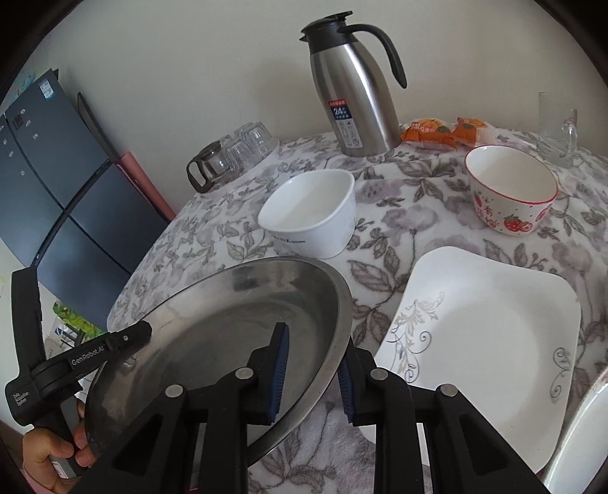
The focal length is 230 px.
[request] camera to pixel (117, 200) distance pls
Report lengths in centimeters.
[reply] 100.9 cm.
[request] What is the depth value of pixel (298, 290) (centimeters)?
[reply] 17.6 cm.
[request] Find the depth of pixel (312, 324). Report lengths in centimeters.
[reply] 15.4 cm.
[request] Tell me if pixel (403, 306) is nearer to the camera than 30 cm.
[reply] Yes.
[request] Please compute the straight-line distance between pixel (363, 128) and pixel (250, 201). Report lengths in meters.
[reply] 0.256 m.
